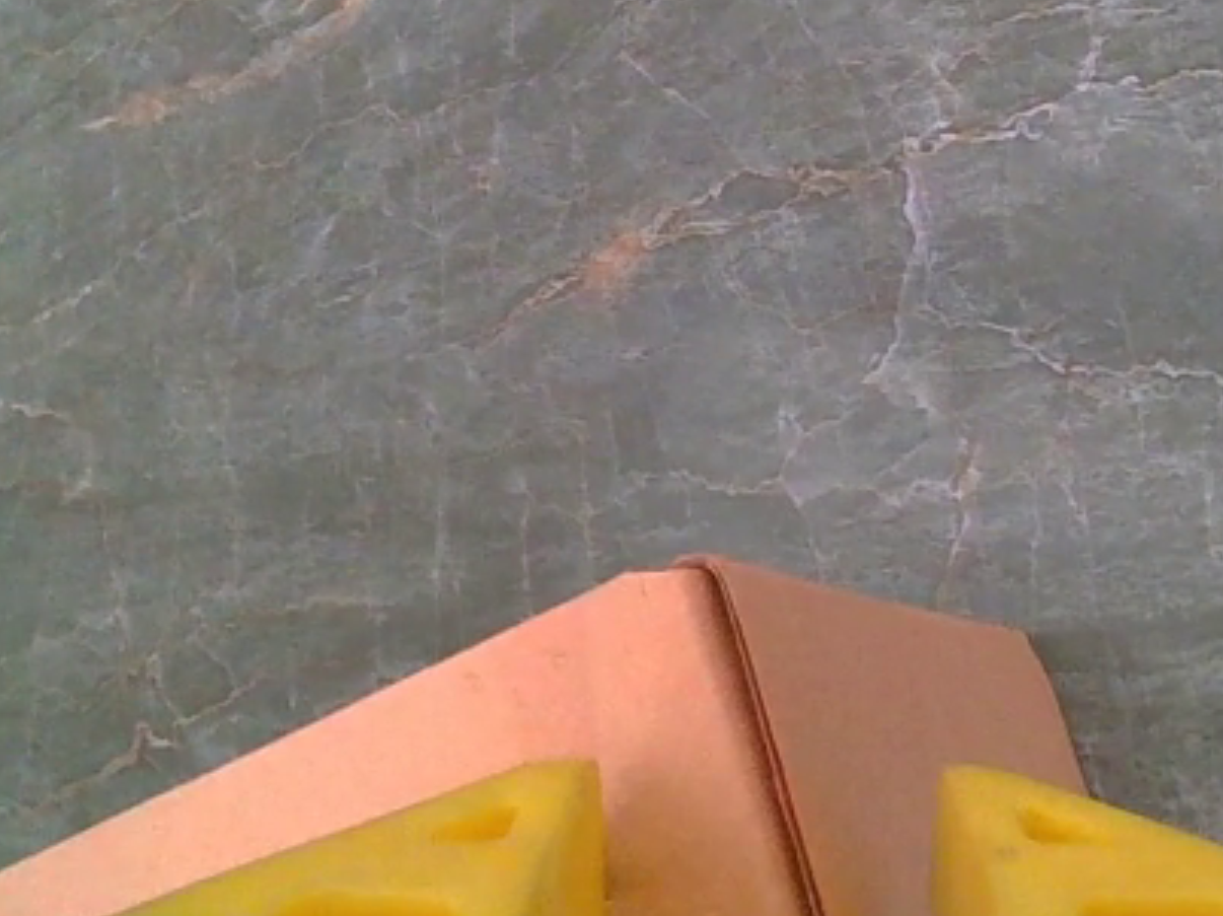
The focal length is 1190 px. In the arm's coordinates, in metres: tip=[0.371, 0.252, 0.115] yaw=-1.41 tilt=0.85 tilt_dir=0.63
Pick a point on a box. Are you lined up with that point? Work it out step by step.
Box: at (771, 719)
Going straight down, the gripper lands at: (777, 821)
Gap right in the image ≈ -0.001 m
Gap up in the image ≈ 0.007 m
Image right, in the arm's axes = (cos(yaw), sin(yaw)) = (cos(-1.41), sin(-1.41)) = (0.160, -0.987)
Image up, in the arm's axes = (-sin(yaw), cos(yaw)) = (0.987, 0.160)
Move = gap right · image right + gap up · image up = -0.001 · (0.160, -0.987) + 0.007 · (0.987, 0.160) = (0.007, 0.002) m
New position = tip + move = (0.371, 0.252) + (0.007, 0.002) = (0.378, 0.254) m
Distance to move = √(0.007² + 0.002²) = 0.007 m
Lined up (within 0.02 m)? 0.007 < 0.02, so yes
